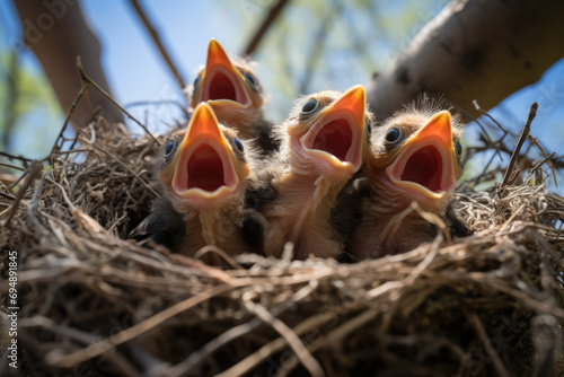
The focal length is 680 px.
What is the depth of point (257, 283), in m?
0.30
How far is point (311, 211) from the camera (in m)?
0.41
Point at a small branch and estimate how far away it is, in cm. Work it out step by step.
Position in the image: (131, 332)
Edges: (50, 364), (232, 287)
Size in pixels = √((232 − 50)² + (364 − 287)²) = 198 px
True size ≈ 8.0 cm
Distance from the camera = focal length × true size ÷ size in pixels = 680 × 8.0 ÷ 198 = 27.5 cm
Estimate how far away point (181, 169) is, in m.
0.39
